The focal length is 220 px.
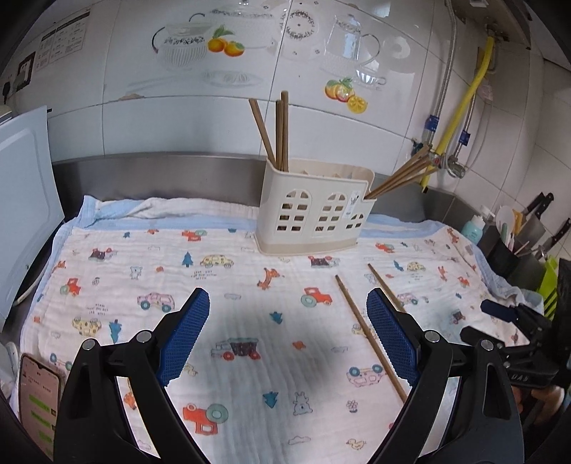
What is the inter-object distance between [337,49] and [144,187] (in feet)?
1.488

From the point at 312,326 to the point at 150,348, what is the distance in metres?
0.225

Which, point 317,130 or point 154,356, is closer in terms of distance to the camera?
point 154,356

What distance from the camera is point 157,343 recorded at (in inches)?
2.61

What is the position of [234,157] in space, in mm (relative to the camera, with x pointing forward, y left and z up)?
(373, 97, 132)

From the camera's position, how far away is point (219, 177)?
38.5 cm

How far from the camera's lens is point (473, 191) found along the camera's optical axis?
0.520 meters

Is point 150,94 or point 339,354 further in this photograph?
point 150,94

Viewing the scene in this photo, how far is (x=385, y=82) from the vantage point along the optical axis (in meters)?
0.355

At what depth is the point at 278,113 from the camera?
207 mm

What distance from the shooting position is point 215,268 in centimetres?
30.3

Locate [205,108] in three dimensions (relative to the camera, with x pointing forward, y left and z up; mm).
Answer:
(326, 146, 216)

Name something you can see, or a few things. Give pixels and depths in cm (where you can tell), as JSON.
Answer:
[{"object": "teal bottle", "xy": [473, 228], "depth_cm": 46.2}, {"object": "white appliance", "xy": [21, 221]}, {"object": "yellow hose", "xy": [460, 107]}, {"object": "cream slotted utensil holder", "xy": [313, 211], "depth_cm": 31.9}, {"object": "phone", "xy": [39, 392]}, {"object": "printed cloth", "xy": [142, 267], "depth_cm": 26.7}]

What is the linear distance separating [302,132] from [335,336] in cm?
35.6

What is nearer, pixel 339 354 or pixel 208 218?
pixel 339 354

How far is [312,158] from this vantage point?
435mm

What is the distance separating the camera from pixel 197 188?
385mm

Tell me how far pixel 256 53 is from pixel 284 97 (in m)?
0.198
